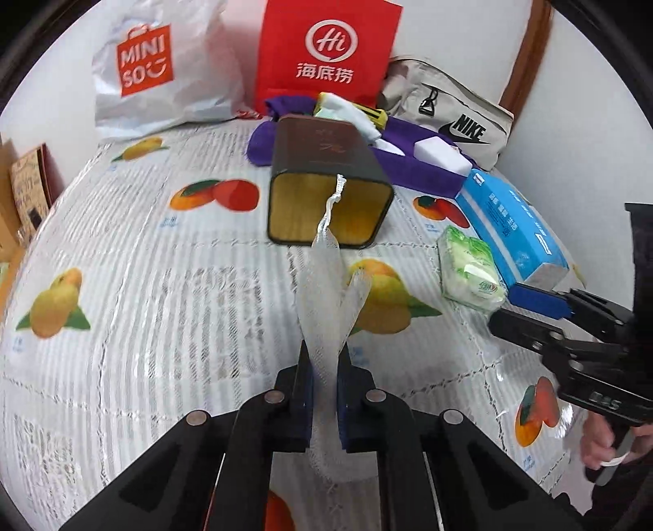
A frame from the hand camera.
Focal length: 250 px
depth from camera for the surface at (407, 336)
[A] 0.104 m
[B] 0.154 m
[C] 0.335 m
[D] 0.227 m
[B] 0.154 m
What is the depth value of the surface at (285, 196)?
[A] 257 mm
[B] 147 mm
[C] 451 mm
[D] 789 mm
[B] 147 mm
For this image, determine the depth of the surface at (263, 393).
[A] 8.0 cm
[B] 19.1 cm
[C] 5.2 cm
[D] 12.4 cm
[A] 8.0 cm
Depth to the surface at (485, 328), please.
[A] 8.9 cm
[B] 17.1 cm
[B] 17.1 cm
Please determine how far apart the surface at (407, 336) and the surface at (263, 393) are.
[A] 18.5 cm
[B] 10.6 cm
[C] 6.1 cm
[B] 10.6 cm
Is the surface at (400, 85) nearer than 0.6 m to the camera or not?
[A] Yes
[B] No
[A] Yes
